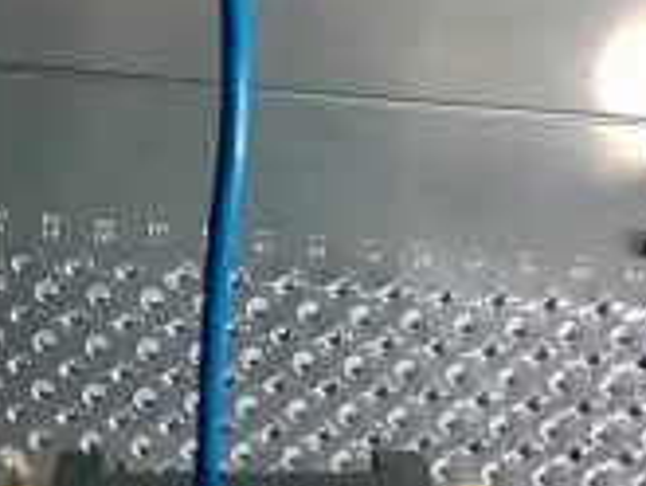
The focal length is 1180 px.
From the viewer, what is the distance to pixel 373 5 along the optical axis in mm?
429

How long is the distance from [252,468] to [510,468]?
10.3 cm

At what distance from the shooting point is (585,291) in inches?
18.03

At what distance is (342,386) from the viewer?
0.46m

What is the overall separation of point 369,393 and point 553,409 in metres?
0.07

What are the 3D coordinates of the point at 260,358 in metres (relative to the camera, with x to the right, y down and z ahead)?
(-0.024, 0.045, 0.456)

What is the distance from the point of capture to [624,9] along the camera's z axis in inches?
17.19

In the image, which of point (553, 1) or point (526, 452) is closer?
point (553, 1)

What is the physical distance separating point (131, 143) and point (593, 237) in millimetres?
175

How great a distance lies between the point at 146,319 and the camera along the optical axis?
17.51 inches

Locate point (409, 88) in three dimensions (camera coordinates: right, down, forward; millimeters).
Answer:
(30, -55, 435)

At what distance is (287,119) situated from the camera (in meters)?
0.43

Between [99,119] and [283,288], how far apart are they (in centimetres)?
9.3

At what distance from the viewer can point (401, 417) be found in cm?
46.5

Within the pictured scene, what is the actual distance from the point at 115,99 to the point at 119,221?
4.4 cm

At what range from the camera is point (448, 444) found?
46.6cm

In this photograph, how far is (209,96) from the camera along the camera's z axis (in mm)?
429

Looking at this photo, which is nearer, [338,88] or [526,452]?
[338,88]

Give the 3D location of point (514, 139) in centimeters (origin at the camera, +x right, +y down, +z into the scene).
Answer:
(6.9, -3.7, 44.3)

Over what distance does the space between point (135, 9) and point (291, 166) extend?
0.08m
